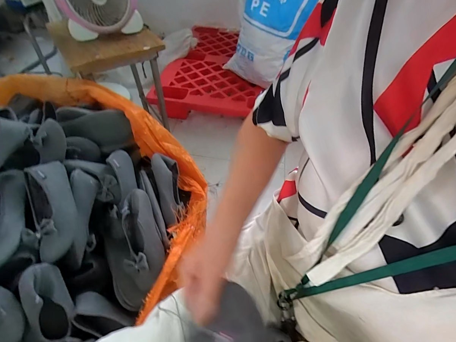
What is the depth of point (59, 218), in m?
0.54
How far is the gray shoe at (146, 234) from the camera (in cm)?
59.7
